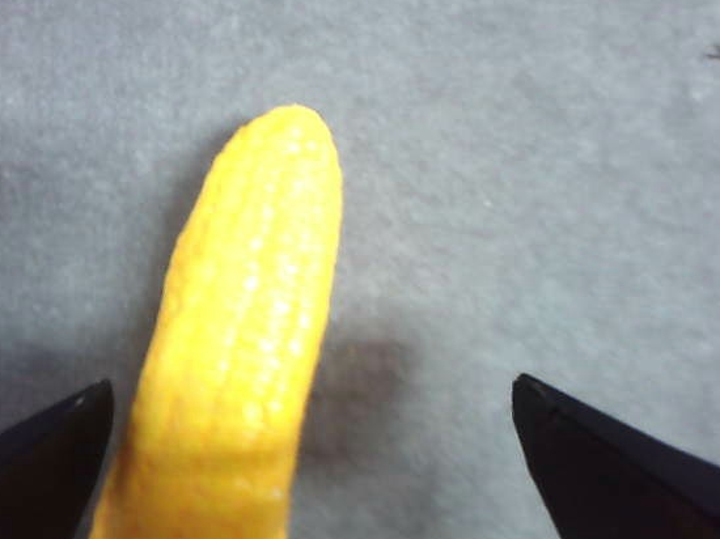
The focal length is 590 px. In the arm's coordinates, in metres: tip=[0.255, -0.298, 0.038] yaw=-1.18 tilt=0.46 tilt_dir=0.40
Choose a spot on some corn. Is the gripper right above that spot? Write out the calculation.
Corn: at (241, 369)
Where the gripper would land: (314, 396)
Gap right in the picture ≈ -0.015 m
Gap up in the picture ≈ 0.007 m
Picture right, in the arm's axes = (cos(yaw), sin(yaw)) = (cos(-1.18), sin(-1.18)) = (0.381, -0.925)
Picture up, in the arm's axes = (-sin(yaw), cos(yaw)) = (0.925, 0.381)
Move = gap right × picture right + gap up × picture up = -0.015 × (0.381, -0.925) + 0.007 × (0.925, 0.381) = (0.001, 0.017) m
Target = tip + move = (0.255, -0.298) + (0.001, 0.017) = (0.256, -0.281) m
Length of the move = √(0.001² + 0.017²) = 0.017 m
Lined up (within 0.02 m)? 0.017 < 0.02, so yes
